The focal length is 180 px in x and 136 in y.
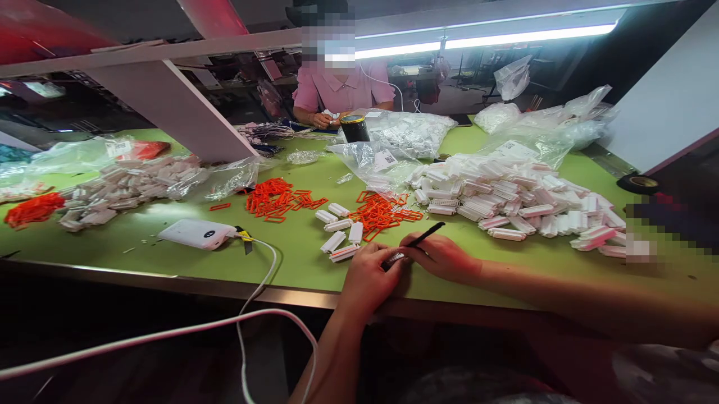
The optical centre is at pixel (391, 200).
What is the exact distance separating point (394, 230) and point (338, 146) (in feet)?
0.909

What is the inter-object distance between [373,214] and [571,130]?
0.620 metres

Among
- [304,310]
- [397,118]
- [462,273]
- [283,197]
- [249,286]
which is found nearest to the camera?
[462,273]

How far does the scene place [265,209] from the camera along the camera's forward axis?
17.83 inches

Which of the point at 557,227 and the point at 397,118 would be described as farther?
the point at 397,118

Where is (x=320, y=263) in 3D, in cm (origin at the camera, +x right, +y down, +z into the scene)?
(-12.9, 15.1, 33.1)

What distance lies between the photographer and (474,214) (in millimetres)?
364

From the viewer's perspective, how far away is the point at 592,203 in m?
0.340

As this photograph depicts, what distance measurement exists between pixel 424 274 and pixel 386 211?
179 millimetres

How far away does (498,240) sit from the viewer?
33.3 cm

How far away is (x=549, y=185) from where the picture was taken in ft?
1.281

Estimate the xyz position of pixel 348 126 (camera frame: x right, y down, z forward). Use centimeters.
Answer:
(-10.9, -25.1, 46.4)

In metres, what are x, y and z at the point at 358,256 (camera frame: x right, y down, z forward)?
(-0.051, 0.114, 0.283)

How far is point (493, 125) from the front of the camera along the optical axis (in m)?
0.636

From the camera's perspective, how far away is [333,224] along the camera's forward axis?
377mm

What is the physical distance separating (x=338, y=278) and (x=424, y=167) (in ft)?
1.220

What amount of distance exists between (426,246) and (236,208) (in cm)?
50.0

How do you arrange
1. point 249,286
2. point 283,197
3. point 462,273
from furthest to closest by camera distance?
point 283,197
point 249,286
point 462,273

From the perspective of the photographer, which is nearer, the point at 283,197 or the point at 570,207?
the point at 570,207

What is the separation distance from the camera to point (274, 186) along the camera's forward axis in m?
0.505

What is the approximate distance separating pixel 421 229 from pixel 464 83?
5238mm

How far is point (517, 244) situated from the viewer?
324mm

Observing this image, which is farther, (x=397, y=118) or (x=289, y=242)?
(x=397, y=118)
